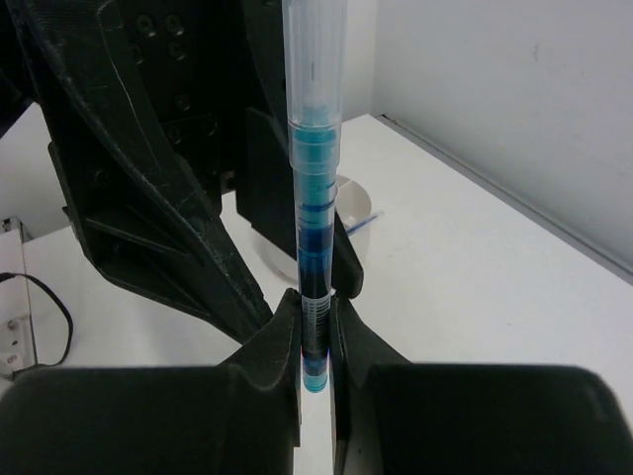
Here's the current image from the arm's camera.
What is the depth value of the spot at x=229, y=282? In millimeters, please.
Around 118 mm
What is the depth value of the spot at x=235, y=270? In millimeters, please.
Around 119 mm
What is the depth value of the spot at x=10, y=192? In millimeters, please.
Around 640 mm
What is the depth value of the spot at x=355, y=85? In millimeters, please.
Around 885 mm
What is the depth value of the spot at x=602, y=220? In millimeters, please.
Around 591 mm
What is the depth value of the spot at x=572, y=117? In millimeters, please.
Around 568 mm
